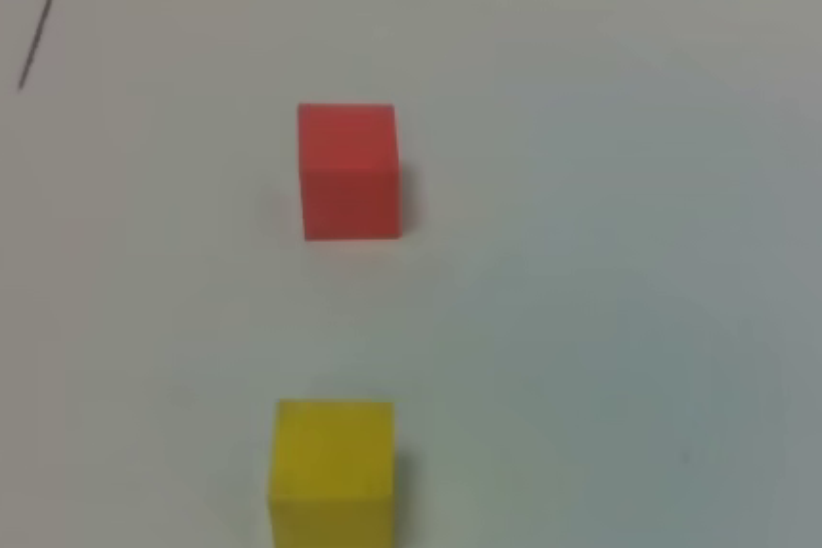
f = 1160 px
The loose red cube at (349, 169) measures 4.1 centimetres across.
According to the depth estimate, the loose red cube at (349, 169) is 47.6 centimetres from the camera.
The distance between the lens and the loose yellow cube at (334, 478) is 38.3 centimetres.
